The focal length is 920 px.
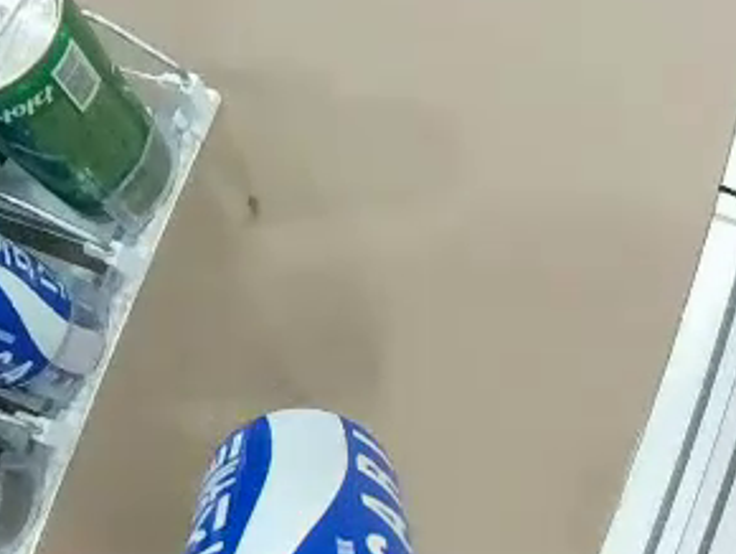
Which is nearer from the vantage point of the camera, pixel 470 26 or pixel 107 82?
pixel 107 82

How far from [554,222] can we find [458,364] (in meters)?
0.07

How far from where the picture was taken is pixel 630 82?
1.314 ft

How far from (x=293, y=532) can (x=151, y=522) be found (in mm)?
238

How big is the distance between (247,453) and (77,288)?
204 millimetres

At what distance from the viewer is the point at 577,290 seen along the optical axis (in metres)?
0.38

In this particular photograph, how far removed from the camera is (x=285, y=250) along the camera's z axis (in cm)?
38.6

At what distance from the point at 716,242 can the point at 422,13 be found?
0.766ft

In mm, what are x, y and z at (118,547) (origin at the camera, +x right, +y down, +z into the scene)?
(-104, 111, 358)

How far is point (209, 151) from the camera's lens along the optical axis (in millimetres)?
398

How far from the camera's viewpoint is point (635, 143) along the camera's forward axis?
393mm

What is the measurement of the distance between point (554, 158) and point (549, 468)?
0.435 feet

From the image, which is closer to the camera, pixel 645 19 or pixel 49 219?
pixel 49 219

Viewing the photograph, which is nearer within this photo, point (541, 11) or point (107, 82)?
point (107, 82)

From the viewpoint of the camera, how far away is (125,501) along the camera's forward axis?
36.3cm

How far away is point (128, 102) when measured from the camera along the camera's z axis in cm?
32.5

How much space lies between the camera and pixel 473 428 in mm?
365

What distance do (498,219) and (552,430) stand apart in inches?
3.59

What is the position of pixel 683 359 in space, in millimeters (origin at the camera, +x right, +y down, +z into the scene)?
(182, 44, 504)

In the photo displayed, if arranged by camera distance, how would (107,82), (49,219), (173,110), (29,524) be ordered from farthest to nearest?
1. (173,110)
2. (49,219)
3. (29,524)
4. (107,82)

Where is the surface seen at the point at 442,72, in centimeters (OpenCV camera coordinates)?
(3.4, -9.2, 40.4)

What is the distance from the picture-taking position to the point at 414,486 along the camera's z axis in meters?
0.36

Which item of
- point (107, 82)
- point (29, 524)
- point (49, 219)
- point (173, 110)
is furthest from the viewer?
point (173, 110)
